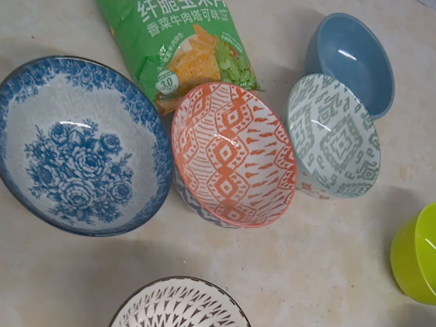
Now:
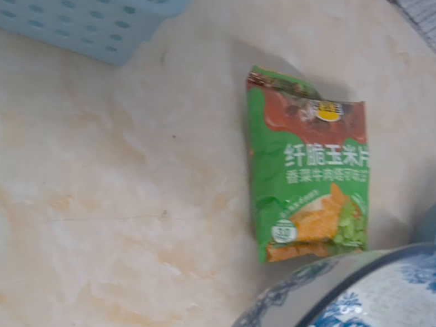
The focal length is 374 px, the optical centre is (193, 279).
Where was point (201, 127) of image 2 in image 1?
[58, 24]
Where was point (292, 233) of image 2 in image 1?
[175, 81]
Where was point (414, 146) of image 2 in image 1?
[276, 1]
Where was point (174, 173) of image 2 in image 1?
hidden
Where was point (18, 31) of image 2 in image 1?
out of view
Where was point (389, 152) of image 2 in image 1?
[253, 10]
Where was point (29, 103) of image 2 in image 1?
out of view
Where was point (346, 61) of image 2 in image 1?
out of view
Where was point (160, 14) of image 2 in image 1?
out of view
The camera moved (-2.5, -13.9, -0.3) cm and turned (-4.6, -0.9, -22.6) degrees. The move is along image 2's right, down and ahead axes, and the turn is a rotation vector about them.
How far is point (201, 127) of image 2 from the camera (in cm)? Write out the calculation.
Same point in image 1: (58, 24)
Lens distortion: small, but non-square pixels can throw off triangulation
Depth ≈ 30.2 cm
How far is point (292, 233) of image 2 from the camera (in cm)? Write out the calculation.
Same point in image 1: (175, 81)
Lens distortion: small, but non-square pixels can throw off triangulation
Depth ≈ 30.6 cm
